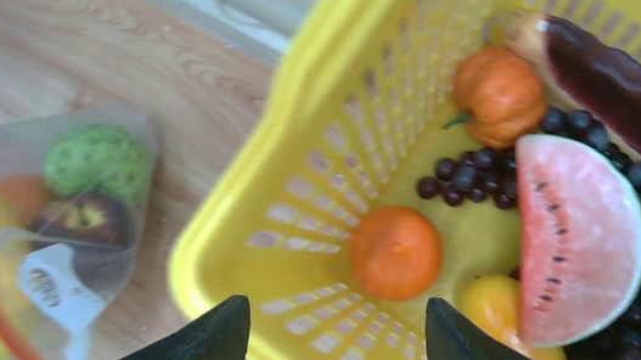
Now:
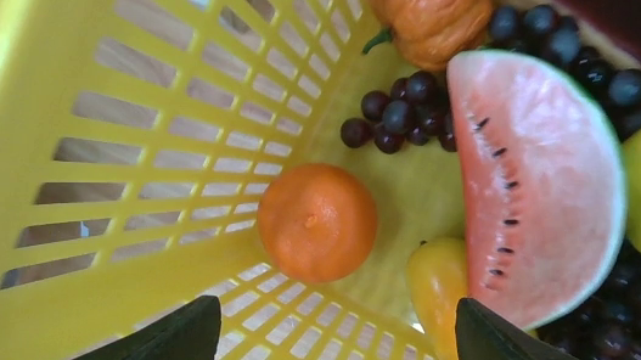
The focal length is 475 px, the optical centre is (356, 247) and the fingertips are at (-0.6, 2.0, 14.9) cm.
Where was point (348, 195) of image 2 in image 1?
[426, 232]
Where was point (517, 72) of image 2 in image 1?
[571, 151]
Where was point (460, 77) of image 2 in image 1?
[526, 151]
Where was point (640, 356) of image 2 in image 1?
out of view
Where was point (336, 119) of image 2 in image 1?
[411, 176]
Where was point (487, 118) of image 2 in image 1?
[545, 182]
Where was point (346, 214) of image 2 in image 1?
[424, 246]
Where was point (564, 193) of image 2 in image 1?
[602, 240]
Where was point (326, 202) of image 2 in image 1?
[411, 234]
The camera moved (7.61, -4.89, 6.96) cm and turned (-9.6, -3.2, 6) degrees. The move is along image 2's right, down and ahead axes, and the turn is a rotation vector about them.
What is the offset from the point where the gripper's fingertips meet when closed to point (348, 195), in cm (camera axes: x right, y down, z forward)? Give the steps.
In image 1: (426, 232)
Lens distortion: small
With the camera's turn undone = (426, 232) rotated by (9.6, 3.2, -6) degrees = (449, 142)
Parallax in x = 449 - 348 = 101 px
Pixels from centre = 449 - 356 = 93 px
Depth = (focal length × move right - pixels from centre × move ahead) / parallax = (475 × 7.61 - 93 × 6.96) / 101 = (3614.75 - 647.28) / 101 = 2967.47 / 101 = 29.4 cm
Right of the camera = (x - centre x) × depth / focal length = (348 - 356) × 29.4 / 475 = -0.5 cm
Down from the camera = (y - centre y) × depth / focal length = (195 - 247) × 29.4 / 475 = -3.2 cm
From the fingertips = (right, down, depth) - fingertips = (-0.5, -3.2, 29.4) - (-0.6, 2.0, 14.9) = (0.1, -5.2, 14.5) cm
If I closed now, would that point be between the fingertips? no
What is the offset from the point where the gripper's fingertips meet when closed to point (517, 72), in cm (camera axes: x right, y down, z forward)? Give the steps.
In image 1: (571, 151)
Lens distortion: small
With the camera's turn undone = (571, 151) rotated by (9.6, 3.2, -6) degrees = (600, 35)
Parallax in x = 600 - 517 = 83 px
Pixels from centre = 600 - 356 = 244 px
Depth = (focal length × move right - pixels from centre × move ahead) / parallax = (475 × 7.61 - 244 × 6.96) / 83 = (3614.75 - 1698.24) / 83 = 1916.51 / 83 = 23.1 cm
Right of the camera = (x - centre x) × depth / focal length = (517 - 356) × 23.1 / 475 = 7.8 cm
Down from the camera = (y - centre y) × depth / focal length = (72 - 247) × 23.1 / 475 = -8.5 cm
From the fingertips = (right, down, depth) - fingertips = (7.8, -8.5, 23.1) - (-0.6, 2.0, 14.9) = (8.4, -10.5, 8.2) cm
If I closed now, would that point be between the fingertips? no
